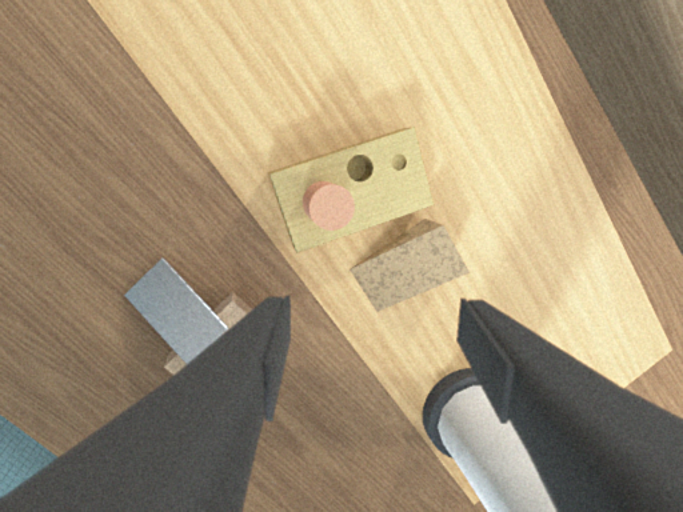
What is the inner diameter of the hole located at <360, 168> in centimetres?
2.1 centimetres
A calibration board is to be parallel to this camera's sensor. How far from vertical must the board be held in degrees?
72 degrees
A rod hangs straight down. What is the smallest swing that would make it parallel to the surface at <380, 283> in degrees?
64 degrees
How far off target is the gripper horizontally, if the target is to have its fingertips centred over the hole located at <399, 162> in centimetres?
9.7 centimetres
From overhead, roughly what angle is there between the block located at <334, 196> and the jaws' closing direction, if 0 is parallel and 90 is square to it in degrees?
18 degrees
